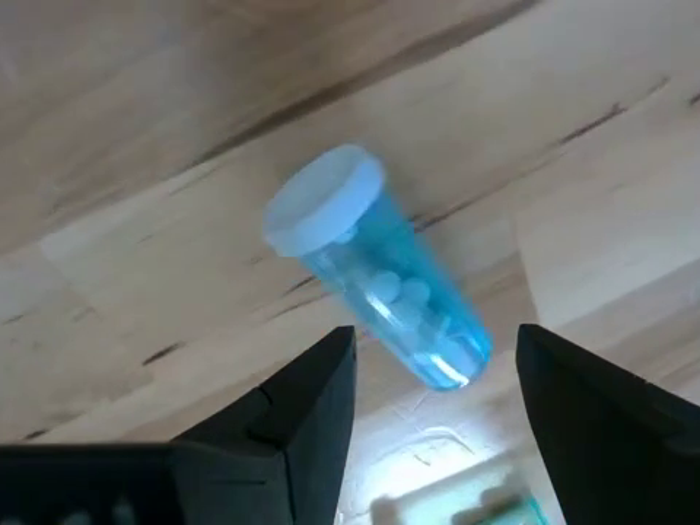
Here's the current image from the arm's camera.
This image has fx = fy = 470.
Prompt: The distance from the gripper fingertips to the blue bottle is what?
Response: Looks like 2.3 centimeters.

